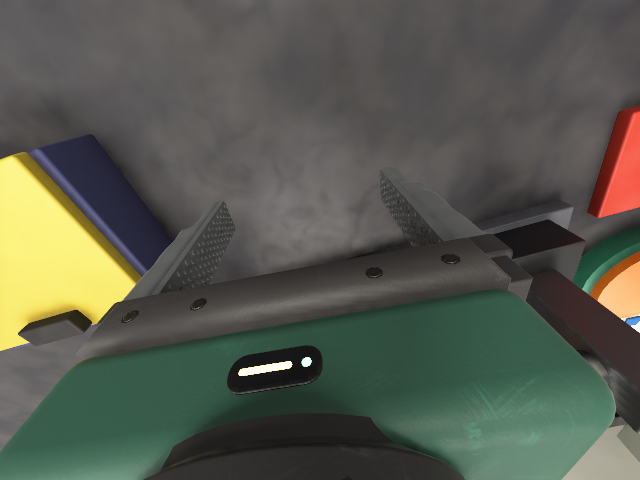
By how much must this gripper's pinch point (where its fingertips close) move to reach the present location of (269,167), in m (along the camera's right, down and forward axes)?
(-0.028, -0.028, 0.014)

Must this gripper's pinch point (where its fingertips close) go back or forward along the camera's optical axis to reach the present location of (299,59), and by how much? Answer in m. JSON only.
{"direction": "back", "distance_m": 0.022}

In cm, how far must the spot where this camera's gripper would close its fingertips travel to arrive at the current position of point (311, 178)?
3.0

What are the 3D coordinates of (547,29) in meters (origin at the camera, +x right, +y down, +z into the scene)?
(0.144, -0.134, 0.161)

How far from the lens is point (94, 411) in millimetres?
50

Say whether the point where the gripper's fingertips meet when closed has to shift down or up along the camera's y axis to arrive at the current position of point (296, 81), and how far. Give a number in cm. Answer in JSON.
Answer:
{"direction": "up", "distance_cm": 7.6}

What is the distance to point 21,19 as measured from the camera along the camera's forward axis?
0.14 metres

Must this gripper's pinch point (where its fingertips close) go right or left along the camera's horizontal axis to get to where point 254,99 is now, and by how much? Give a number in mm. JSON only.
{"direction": "left", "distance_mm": 33}

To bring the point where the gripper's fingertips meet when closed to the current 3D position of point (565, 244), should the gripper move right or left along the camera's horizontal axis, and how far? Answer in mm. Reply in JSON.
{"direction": "right", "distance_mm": 197}

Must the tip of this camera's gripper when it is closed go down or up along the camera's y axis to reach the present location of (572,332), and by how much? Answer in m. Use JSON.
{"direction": "down", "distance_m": 0.087}

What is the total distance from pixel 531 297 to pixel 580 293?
0.03 m

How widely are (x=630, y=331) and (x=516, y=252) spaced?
73 millimetres

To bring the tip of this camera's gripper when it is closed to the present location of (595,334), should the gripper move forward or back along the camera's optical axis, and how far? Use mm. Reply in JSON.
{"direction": "back", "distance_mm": 27}

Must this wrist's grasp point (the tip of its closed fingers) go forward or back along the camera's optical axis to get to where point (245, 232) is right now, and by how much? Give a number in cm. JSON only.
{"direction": "forward", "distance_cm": 4.3}

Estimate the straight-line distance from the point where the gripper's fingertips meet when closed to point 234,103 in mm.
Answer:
80

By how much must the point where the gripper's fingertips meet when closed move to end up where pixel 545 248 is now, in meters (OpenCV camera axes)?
(0.184, 0.035, 0.011)

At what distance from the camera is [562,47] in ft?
0.55

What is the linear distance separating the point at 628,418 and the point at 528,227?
0.439 feet

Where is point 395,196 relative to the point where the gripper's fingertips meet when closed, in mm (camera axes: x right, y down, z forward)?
(54, 3, -38)

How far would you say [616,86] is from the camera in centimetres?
18.1
